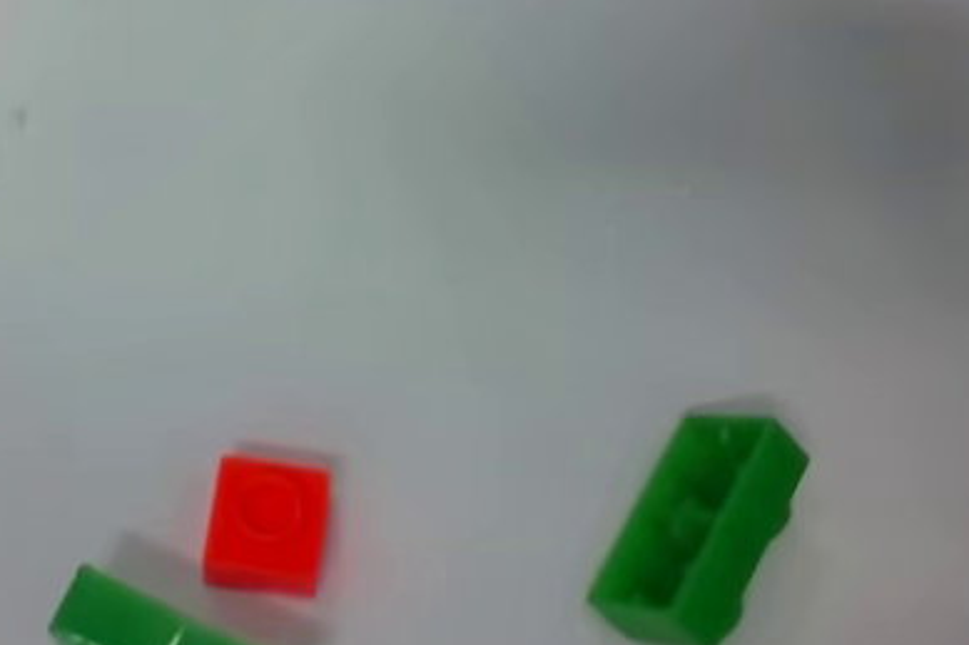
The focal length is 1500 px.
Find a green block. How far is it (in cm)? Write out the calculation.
Pixel: (671, 586)
Edges: (646, 642), (759, 417)
Span in pixels = √((759 − 646)² + (642 − 417)²) = 252 px
Physical span ≈ 3.4 cm
Depth = focal length × physical span / span in pixels = 1500 × 3.4 / 252 = 20.2 cm
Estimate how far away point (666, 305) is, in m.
0.226
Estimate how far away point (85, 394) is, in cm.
21.9
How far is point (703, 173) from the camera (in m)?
0.236
